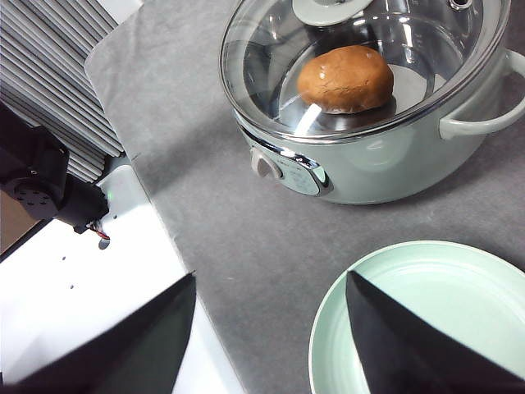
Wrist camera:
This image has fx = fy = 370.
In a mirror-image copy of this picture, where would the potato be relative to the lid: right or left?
Right

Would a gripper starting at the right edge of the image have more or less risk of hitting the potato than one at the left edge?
More

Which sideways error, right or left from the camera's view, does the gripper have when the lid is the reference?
Left

